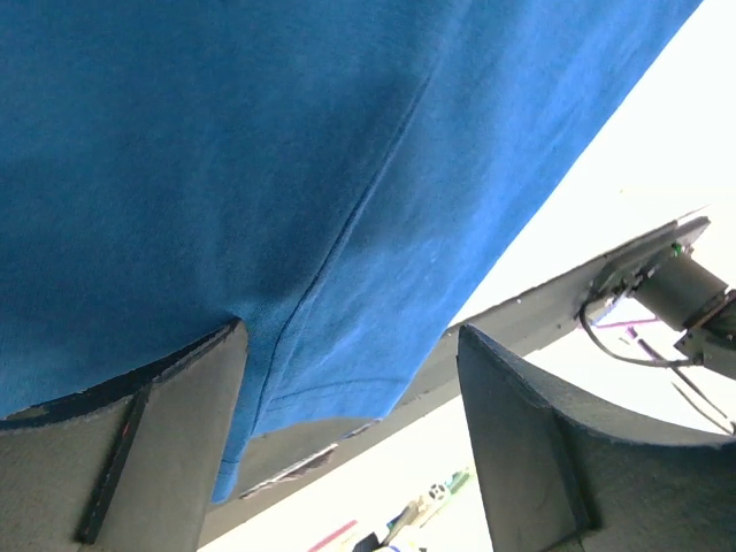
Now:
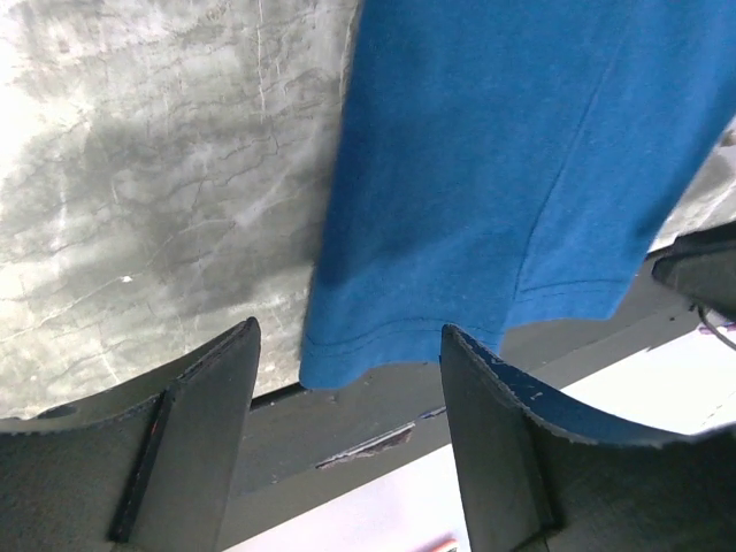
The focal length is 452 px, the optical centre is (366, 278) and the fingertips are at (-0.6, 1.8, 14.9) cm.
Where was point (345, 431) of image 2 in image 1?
[273, 460]
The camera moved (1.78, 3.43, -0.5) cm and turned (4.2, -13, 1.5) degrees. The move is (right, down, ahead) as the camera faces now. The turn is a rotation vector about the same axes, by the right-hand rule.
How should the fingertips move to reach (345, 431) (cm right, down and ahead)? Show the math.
Same point in image 1: (273, 460)
Lens distortion: small
Corrected for the turn = (273, 460) rotated by (-4.2, 13, -1.5) degrees = (381, 497)
Parallax in y = 497 - 431 = 66 px
Pixels from centre = 497 - 278 = 219 px
Depth = (focal length * move down - pixels from centre * move ahead) / parallax = (452 * 3.43 - 219 * (-0.5)) / 66 = (1550.36 - (-109.5)) / 66 = 1659.86 / 66 = 25.1 cm
Right of the camera = (x - centre x) * depth / focal length = (345 - 366) * 25.1 / 452 = -1.2 cm
Down from the camera = (y - centre y) * depth / focal length = (431 - 278) * 25.1 / 452 = 8.5 cm
From the fingertips = (right, down, depth) - fingertips = (-1.2, 8.5, 25.1) - (-0.6, 1.8, 14.9) = (-0.6, 6.7, 10.2) cm
Between the fingers? no
